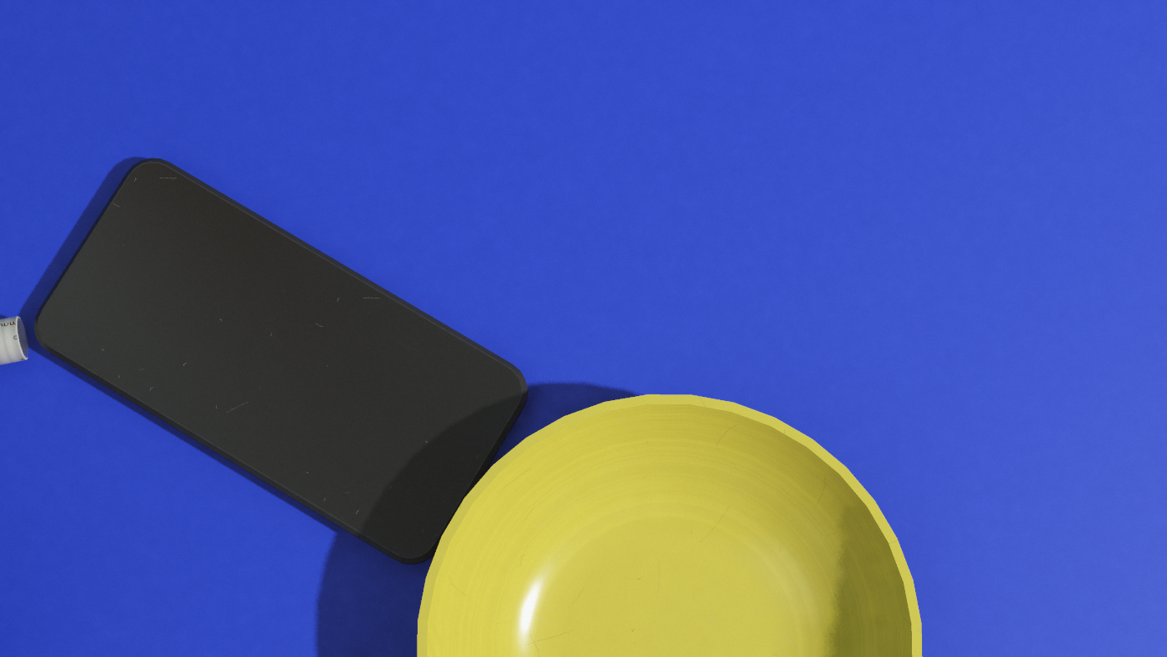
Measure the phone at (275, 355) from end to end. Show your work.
True size ≈ 14.9 cm
Opposite edges: (83, 239), (480, 478)
Apparent size = √((480 − 83)² + (478 − 239)²) = 463 px
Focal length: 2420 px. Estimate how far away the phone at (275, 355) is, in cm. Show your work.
Depth = focal length × true size / apparent size = 2420 × 14.9 / 463 = 77.9 cm
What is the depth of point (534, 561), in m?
0.756
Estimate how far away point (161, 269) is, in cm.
77.2
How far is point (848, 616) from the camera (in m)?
0.747
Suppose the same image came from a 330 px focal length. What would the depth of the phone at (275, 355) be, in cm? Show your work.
Depth = focal length × true size / apparent size = 330 × 14.9 / 463 = 10.6 cm
